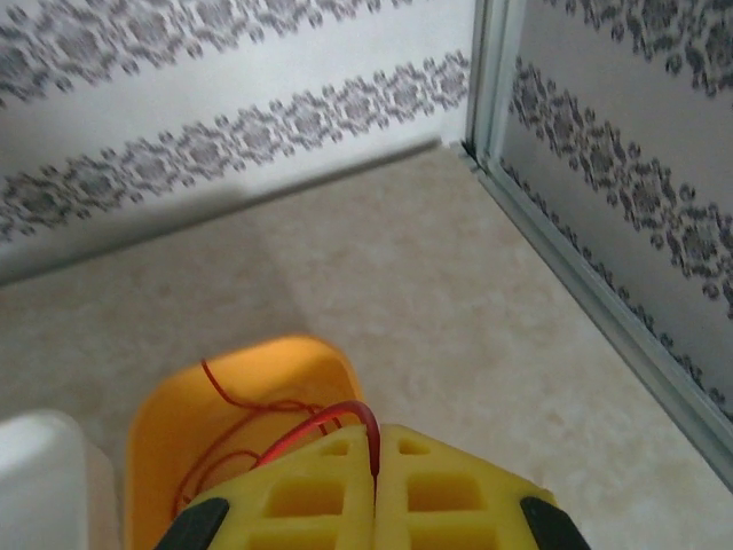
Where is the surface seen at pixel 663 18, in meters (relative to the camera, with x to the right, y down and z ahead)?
(0.211, -0.186, 0.318)

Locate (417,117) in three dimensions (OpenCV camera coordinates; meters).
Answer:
(0.062, -0.200, 0.552)

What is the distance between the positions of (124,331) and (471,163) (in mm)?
443

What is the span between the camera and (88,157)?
0.45 meters

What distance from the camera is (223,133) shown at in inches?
19.09

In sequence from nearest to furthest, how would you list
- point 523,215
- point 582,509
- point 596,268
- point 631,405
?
1. point 582,509
2. point 631,405
3. point 596,268
4. point 523,215

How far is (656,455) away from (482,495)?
342 millimetres

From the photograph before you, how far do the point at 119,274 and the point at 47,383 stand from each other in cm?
13.0

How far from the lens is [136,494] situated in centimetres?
28.9

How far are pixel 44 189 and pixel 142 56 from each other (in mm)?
179

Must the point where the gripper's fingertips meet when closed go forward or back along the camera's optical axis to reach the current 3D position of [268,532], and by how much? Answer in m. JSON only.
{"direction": "back", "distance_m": 0.035}

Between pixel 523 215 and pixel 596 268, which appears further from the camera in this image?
pixel 523 215

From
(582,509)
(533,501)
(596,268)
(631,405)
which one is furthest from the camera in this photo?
(596,268)

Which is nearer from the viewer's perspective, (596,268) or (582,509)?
(582,509)

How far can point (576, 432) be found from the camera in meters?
0.34

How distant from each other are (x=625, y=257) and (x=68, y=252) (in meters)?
0.61

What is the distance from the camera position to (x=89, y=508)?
0.28 m

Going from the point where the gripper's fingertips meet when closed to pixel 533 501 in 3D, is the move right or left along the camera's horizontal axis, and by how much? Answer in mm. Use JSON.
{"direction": "right", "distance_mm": 23}

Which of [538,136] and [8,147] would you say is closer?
[8,147]

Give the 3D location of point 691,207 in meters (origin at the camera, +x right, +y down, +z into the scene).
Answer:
(0.252, -0.056, 0.347)

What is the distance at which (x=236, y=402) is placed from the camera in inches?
14.60

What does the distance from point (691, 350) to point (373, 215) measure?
329 millimetres

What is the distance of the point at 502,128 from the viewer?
1.851ft

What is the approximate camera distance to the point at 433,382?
1.245 feet

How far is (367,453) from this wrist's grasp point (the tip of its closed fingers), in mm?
17

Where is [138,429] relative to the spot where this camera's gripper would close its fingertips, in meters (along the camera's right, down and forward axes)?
(-0.161, 0.069, 0.219)

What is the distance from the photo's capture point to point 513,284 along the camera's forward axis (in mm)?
432
